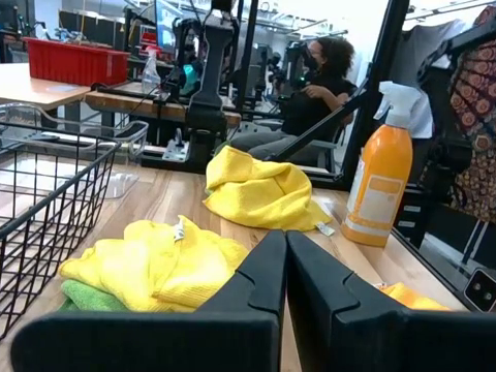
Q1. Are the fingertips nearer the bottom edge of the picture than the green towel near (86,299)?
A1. No.

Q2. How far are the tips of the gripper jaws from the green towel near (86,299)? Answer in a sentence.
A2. The straight-line distance between the gripper tips and the green towel near (86,299) is 25.6 centimetres.

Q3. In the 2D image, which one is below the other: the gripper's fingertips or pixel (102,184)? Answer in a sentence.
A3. The gripper's fingertips appear below pixel (102,184) in the 2D image.

